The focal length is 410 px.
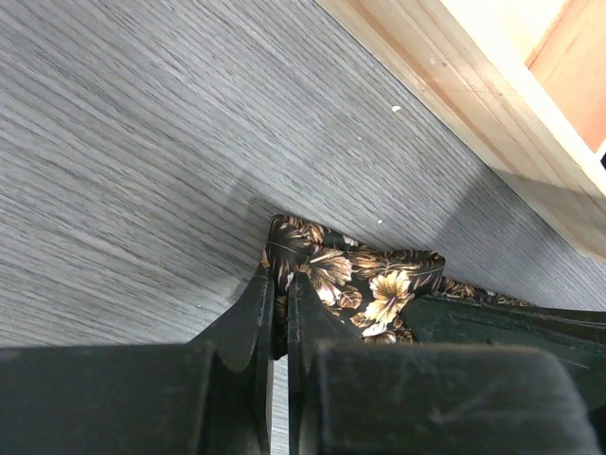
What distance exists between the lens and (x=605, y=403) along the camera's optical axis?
5.35 inches

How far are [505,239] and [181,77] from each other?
0.17 m

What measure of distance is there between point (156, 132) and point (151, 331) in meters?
0.07

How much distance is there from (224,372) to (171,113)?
10.3 centimetres

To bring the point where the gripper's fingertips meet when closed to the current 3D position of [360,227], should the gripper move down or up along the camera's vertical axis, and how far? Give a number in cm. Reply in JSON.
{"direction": "up", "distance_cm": 1.9}

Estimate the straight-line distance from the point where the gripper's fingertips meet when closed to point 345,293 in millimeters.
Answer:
27

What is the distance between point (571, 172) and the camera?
14.4 cm

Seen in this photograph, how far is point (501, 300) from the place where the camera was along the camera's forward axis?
214 mm

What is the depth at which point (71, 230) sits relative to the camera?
12.4 centimetres

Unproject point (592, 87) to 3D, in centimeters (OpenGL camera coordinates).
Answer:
(10.2, 4.9, -14.8)

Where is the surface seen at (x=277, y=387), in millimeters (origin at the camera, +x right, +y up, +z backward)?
(-8, -48, -121)

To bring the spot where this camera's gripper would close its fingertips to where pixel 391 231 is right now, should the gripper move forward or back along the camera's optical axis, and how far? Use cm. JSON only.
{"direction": "forward", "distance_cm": 2.8}

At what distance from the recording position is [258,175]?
144mm

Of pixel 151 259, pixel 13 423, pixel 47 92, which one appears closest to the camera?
pixel 13 423

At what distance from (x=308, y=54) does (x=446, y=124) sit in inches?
2.58

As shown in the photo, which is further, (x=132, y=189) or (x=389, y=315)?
(x=389, y=315)

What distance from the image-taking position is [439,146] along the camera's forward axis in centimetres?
17.3

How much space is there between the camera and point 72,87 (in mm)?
112

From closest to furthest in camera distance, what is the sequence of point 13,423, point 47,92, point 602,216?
1. point 13,423
2. point 47,92
3. point 602,216

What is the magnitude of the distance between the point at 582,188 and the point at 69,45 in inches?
6.81

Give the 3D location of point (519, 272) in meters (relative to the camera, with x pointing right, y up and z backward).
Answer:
(0.115, -0.024, -0.221)

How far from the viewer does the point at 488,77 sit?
0.12 metres

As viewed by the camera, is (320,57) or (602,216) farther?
(602,216)

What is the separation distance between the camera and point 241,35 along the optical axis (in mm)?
127

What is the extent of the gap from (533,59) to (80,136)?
0.574 feet

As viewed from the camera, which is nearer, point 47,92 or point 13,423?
point 13,423

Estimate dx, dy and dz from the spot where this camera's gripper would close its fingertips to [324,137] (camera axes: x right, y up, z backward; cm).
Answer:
(1.7, 5.1, -0.1)
